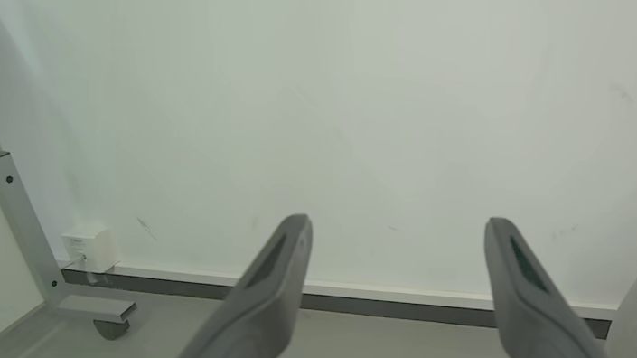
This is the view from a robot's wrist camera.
Looking at the surface at (374, 80) and the surface at (249, 160), the camera sits closer to the surface at (374, 80).
Of the surface at (225, 98) and the surface at (72, 81), the more remote from the camera is the surface at (72, 81).
The actual distance between the surface at (37, 329) and the surface at (72, 81) is close to 495 millimetres.
Between the surface at (37, 329) and the surface at (376, 49), the object deeper in the scene is the surface at (37, 329).
The surface at (573, 214) lies at roughly 633 millimetres from the camera.
